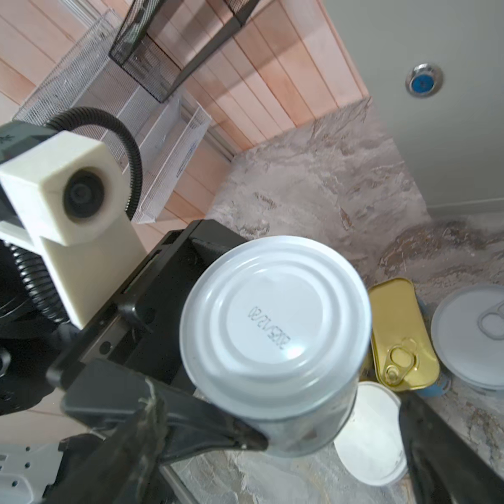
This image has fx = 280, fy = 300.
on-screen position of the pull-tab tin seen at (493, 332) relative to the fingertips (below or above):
Above
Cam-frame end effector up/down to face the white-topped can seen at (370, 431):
Down
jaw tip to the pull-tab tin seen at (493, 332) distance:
198 millimetres
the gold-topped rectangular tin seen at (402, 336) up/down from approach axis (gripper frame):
101 millimetres down
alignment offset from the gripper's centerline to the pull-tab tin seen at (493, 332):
162 millimetres right, then 61 millimetres down
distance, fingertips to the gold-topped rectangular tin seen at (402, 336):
207 millimetres
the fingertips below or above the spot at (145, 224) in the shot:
Below
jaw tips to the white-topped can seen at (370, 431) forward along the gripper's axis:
72 millimetres
